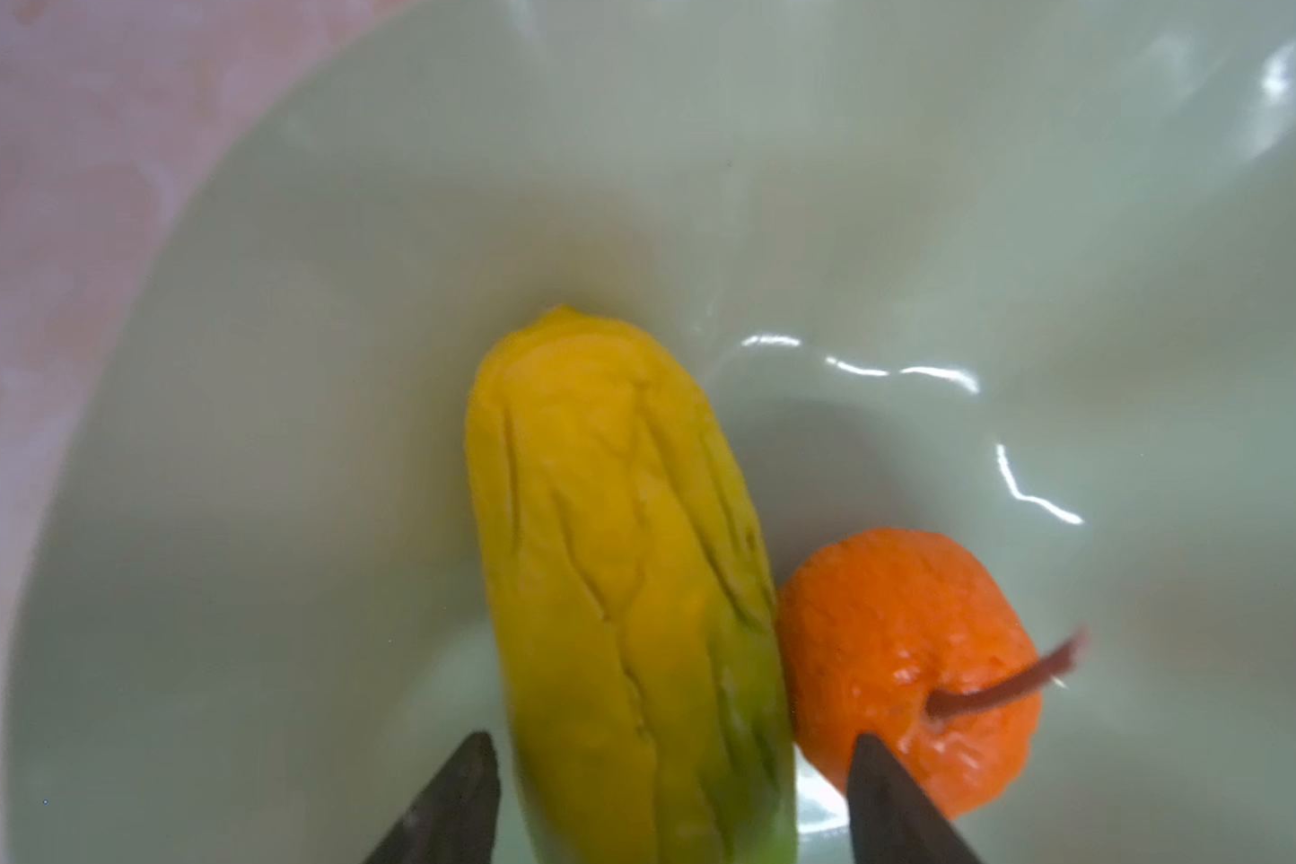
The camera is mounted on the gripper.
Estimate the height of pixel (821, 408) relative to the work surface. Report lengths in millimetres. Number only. 0
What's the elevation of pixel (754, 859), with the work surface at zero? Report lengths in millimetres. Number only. 46
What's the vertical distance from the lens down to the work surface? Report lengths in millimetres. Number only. 134
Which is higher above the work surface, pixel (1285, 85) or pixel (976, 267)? pixel (1285, 85)
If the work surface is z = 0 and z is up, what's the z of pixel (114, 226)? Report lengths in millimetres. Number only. 0
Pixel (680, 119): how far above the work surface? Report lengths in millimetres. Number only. 50
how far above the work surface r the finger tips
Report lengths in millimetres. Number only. 43
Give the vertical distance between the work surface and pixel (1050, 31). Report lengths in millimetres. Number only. 50
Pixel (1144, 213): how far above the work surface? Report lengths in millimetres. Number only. 35
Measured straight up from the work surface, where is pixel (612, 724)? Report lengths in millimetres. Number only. 51
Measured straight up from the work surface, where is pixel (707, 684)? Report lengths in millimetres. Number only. 49
